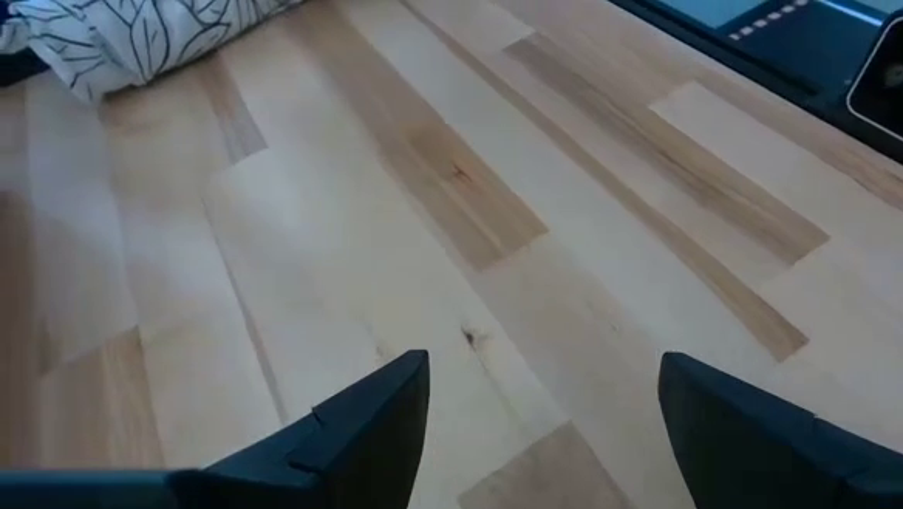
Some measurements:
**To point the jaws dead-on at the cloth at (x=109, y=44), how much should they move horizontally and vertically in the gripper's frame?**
Left by 0.264 m; up by 0.092 m

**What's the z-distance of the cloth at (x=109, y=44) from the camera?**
0.320 m

